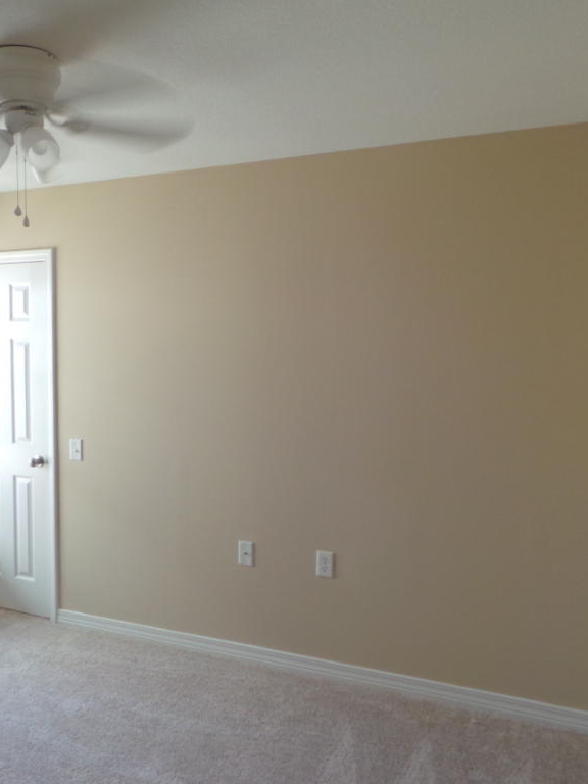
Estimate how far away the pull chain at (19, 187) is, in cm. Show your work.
Opposite edges: (18, 143), (18, 219)
Actual span: about 22.7 cm
Span in pixels = 219 - 143 = 76 px
Focal length: about 690 px
Depth = focal length * actual span / span in pixels = 690 * 22.7 / 76 = 206.1 cm
